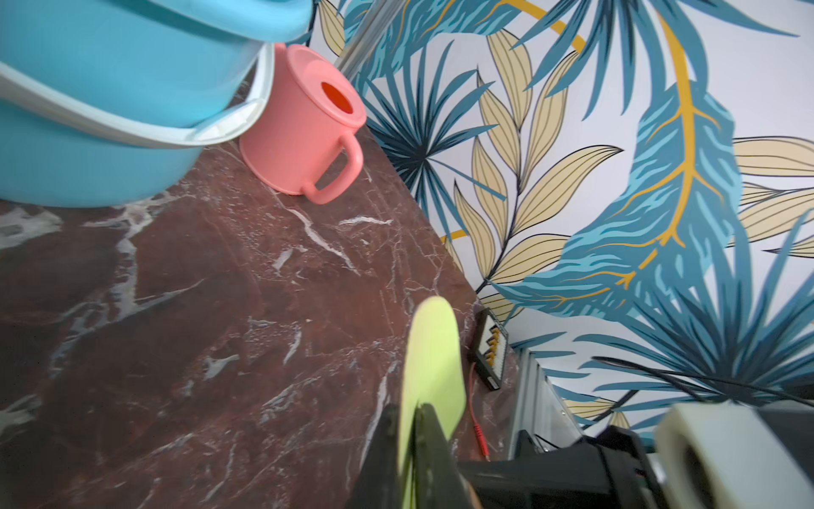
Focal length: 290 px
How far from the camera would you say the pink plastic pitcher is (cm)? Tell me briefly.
The camera sees the pink plastic pitcher at a depth of 27.6 centimetres.
